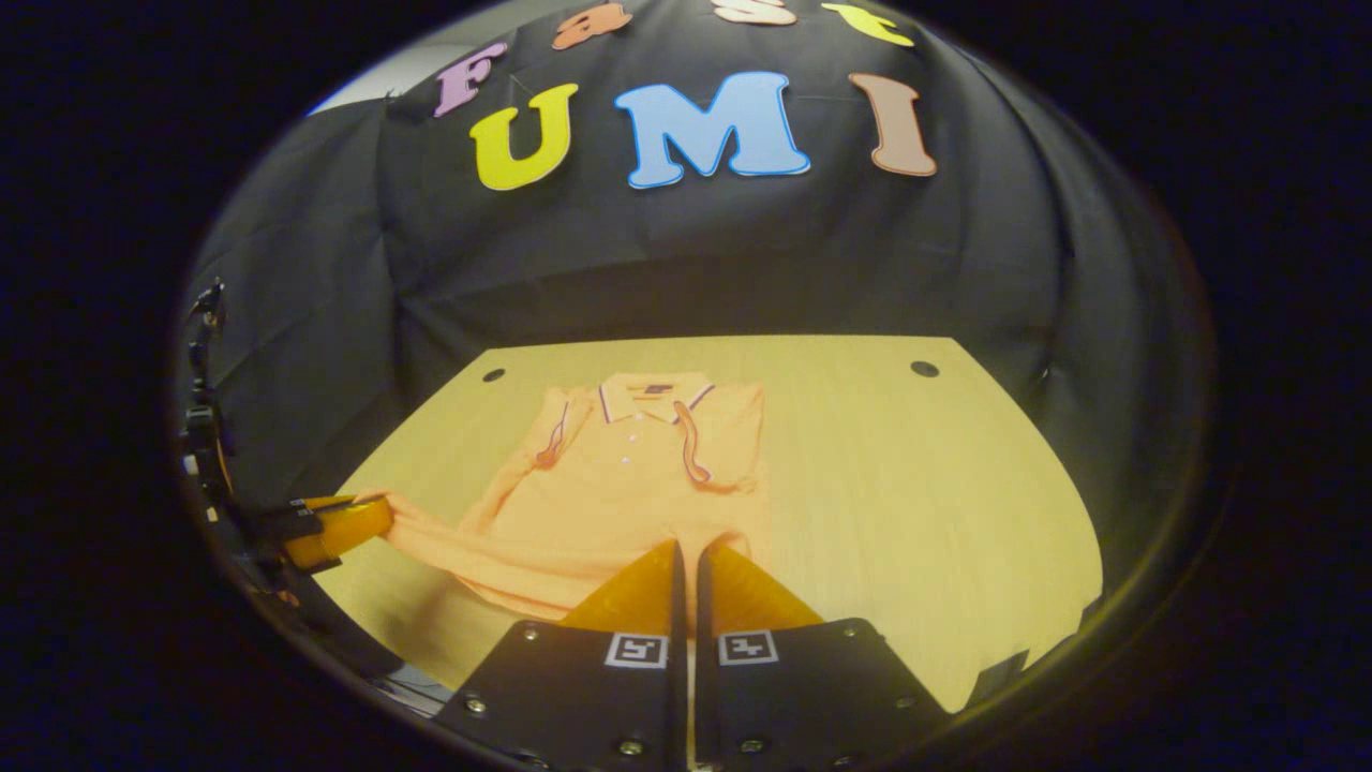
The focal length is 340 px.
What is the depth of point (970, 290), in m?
0.51
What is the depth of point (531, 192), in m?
0.56
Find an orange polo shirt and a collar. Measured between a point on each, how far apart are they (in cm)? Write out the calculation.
Orange polo shirt: at (636, 470), depth ~ 38.5 cm
Collar: at (636, 392), depth ~ 52.0 cm
Difference across the image ~ 10.4 cm
Depth difference = 52.0 - 38.5 = 13.5 cm
Distance = sqrt(difference across the image**2 + depth difference**2) = sqrt(10.4**2 + 13.5**2) = 17.0 cm
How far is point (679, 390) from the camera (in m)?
0.52
